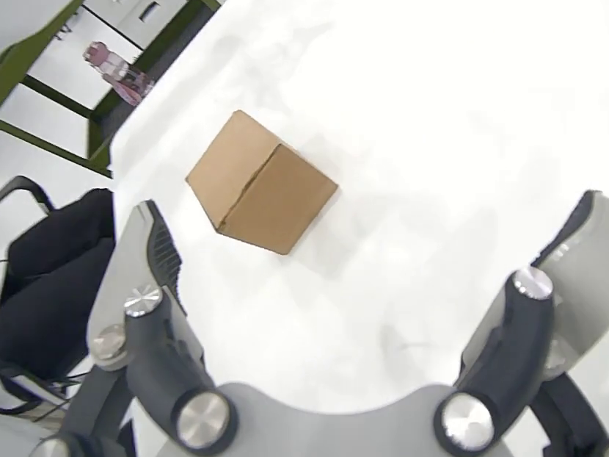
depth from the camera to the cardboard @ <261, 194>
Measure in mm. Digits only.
271
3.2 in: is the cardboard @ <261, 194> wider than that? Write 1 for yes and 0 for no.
1
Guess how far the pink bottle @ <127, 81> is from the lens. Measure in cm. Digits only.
103.2
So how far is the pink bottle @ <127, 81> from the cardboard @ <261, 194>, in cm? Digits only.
102.1
